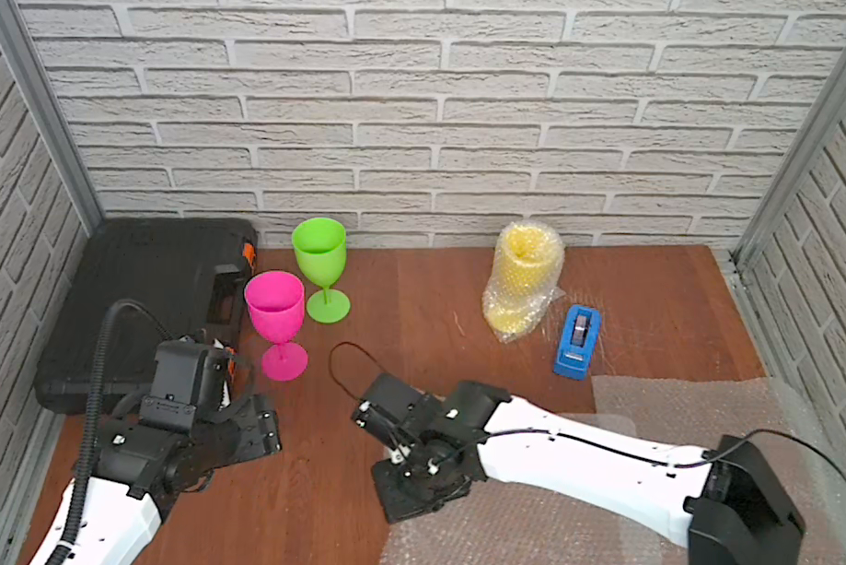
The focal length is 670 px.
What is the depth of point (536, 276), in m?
1.003
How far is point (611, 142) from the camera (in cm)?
109.0
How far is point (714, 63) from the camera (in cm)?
98.4
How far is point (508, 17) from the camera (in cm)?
93.2
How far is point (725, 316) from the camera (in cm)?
115.0
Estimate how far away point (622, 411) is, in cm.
101.6
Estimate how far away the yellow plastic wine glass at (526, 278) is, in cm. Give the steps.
Real span ~ 18.8 cm
Edges: (516, 335), (535, 222)
Span in pixels = sqrt((535 - 516)**2 + (335 - 222)**2) = 115 px
Depth = focal length * real span / span in pixels = 670 * 18.8 / 115 = 109.5 cm
